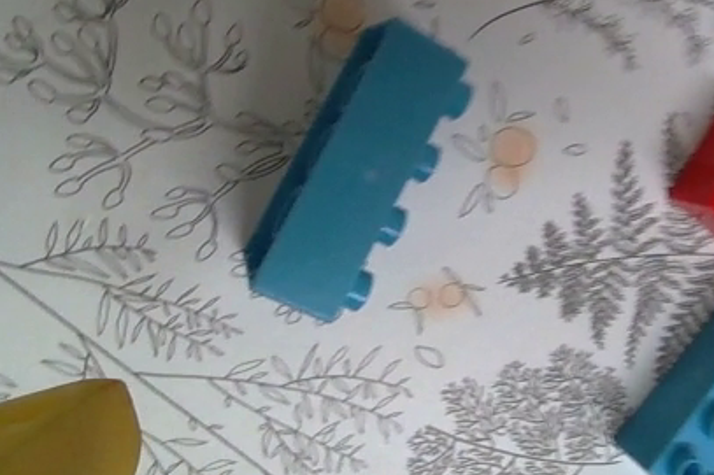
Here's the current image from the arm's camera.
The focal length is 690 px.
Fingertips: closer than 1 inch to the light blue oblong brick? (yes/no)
no

